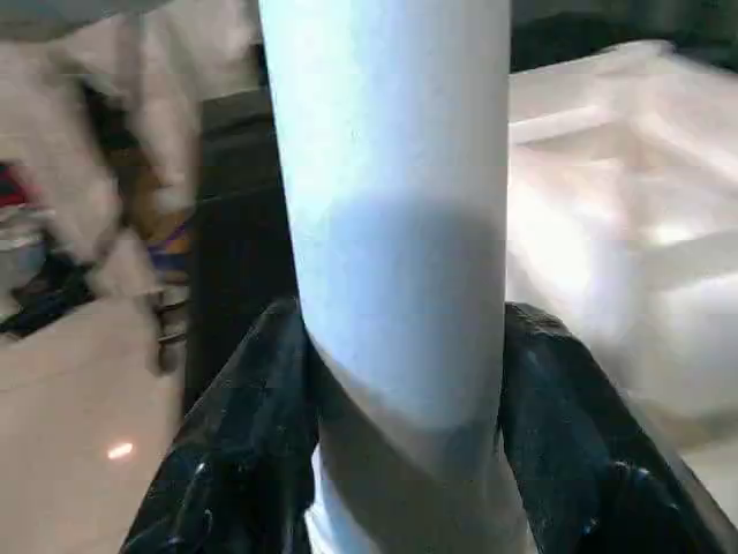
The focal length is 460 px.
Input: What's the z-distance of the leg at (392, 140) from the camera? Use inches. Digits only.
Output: 2.9
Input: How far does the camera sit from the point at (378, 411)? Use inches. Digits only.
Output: 3.3
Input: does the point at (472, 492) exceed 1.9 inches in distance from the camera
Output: yes
